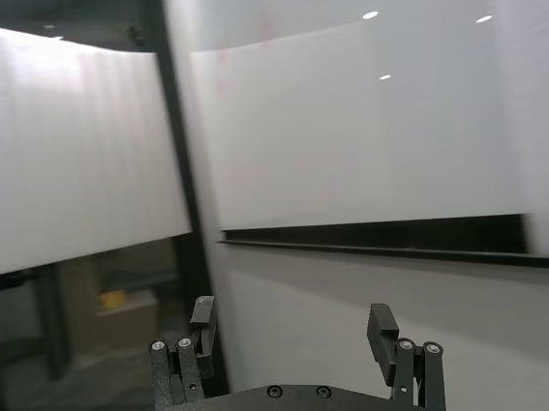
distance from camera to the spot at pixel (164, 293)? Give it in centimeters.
159.7 centimeters
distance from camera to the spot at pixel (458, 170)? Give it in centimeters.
53.3 centimeters
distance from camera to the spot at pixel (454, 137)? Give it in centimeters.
53.2 centimeters
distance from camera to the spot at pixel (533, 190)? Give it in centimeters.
45.4 centimeters
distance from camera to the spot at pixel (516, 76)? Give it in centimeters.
45.1 centimeters
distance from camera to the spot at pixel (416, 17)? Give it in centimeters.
55.4 centimeters
